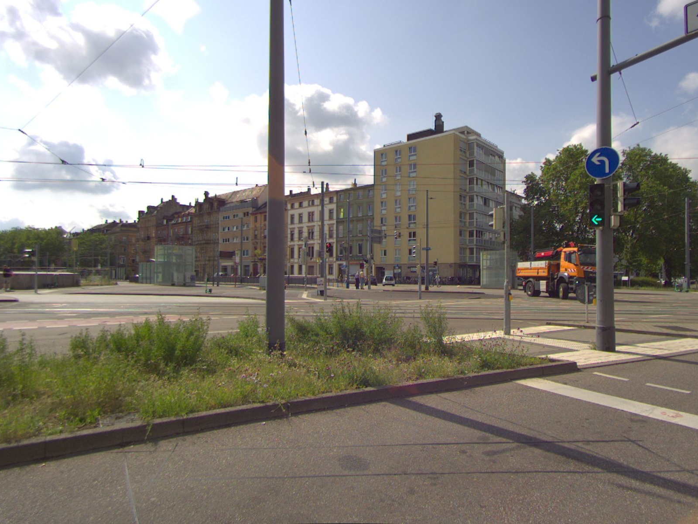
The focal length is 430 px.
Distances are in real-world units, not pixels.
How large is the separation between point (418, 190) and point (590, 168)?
205 ft

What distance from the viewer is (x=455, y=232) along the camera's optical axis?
219ft

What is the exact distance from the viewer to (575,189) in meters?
59.1

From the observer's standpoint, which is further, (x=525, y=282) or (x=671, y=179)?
(x=671, y=179)

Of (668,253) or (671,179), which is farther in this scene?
(671,179)

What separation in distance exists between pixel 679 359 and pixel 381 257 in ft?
221

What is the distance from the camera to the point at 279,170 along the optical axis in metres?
6.45

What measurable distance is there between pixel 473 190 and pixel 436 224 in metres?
8.13

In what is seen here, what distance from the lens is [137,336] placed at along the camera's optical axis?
6304 millimetres

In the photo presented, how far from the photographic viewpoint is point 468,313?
1507cm

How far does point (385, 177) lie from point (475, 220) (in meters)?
16.7

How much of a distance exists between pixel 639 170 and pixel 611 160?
212ft

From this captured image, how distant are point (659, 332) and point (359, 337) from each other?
806cm

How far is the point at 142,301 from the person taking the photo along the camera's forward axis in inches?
765

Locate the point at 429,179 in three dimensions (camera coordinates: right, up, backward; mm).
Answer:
(12804, 12572, -68576)

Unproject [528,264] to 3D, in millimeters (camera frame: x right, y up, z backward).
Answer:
(13661, -192, -32572)

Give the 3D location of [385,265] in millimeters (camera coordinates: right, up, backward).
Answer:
(6390, -594, -74154)

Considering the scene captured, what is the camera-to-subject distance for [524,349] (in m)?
7.93

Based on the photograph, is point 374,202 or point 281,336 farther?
point 374,202

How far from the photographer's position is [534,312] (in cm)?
1542

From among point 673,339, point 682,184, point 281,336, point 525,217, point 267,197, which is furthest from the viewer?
point 682,184

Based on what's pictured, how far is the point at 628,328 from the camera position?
37.4 feet

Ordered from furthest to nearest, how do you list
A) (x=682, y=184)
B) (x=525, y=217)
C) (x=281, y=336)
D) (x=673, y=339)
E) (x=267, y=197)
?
(x=682, y=184), (x=525, y=217), (x=673, y=339), (x=281, y=336), (x=267, y=197)
